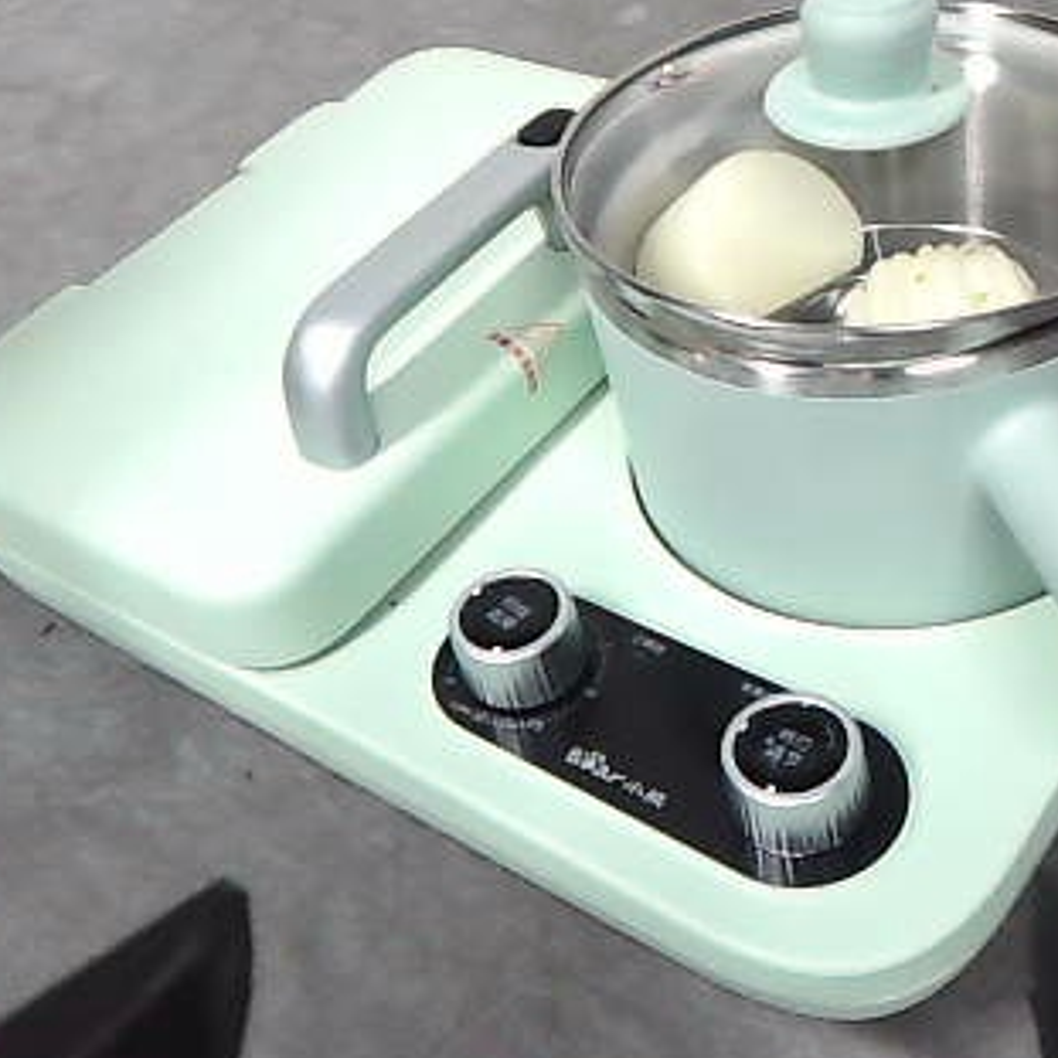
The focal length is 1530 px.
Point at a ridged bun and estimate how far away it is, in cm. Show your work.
Location: (937, 284)
Edge pixels: (839, 307), (1018, 264)
Apparent span = √((1018 − 839)² + (307 − 264)²) = 184 px
Physical span ≈ 4.6 cm
Depth = focal length × physical span / apparent span = 1530 × 4.6 / 184 = 38.2 cm
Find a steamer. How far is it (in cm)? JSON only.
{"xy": [882, 464], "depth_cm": 35.2}
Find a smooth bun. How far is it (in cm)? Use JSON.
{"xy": [743, 229], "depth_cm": 40.5}
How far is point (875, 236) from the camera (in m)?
0.404
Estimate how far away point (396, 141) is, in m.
0.533
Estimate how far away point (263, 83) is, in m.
0.770
